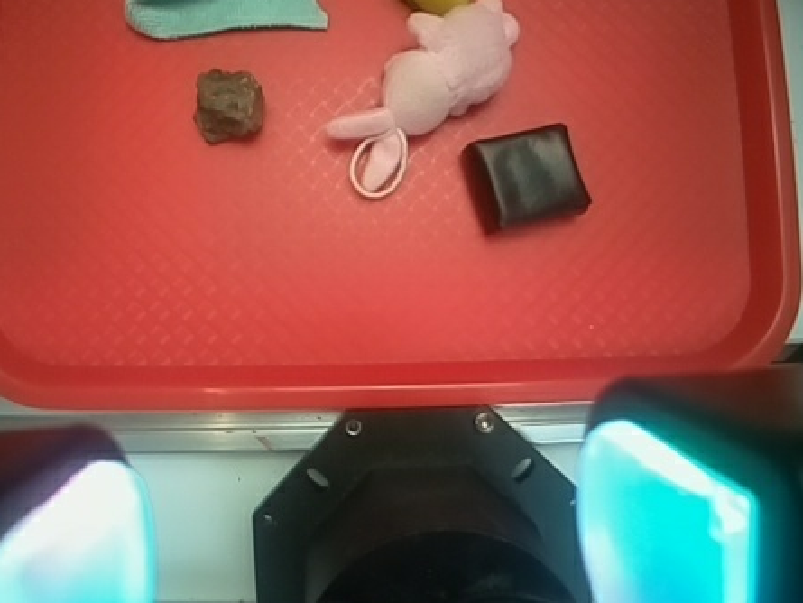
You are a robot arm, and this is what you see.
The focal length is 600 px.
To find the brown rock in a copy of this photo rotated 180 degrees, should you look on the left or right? right
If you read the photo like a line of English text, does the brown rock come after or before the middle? before
